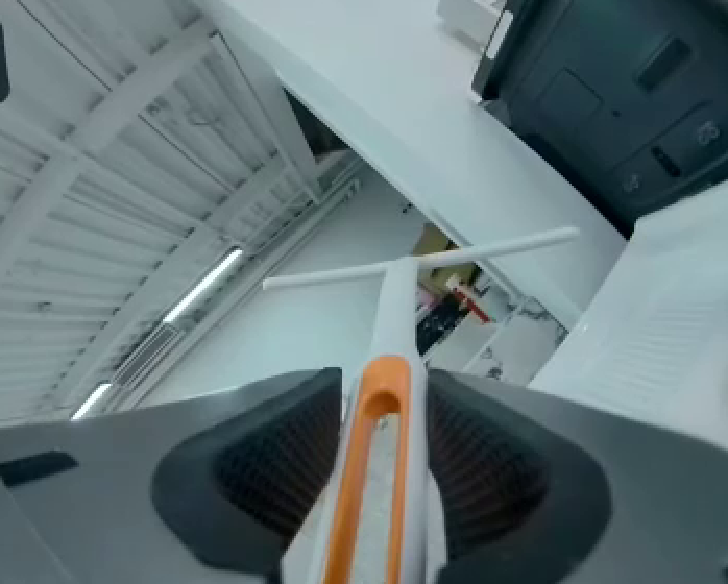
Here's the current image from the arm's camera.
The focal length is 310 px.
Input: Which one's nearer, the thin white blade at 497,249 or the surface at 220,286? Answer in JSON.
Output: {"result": "thin white blade at 497,249"}
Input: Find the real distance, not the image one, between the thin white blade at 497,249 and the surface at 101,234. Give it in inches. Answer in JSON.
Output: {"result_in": 108.9}
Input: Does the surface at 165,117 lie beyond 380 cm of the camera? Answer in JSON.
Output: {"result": false}
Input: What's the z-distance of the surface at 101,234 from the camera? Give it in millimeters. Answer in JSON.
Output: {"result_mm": 1973}
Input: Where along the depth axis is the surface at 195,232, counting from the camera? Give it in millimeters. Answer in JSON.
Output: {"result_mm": 2844}
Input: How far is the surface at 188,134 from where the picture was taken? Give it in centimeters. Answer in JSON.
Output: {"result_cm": 189.1}
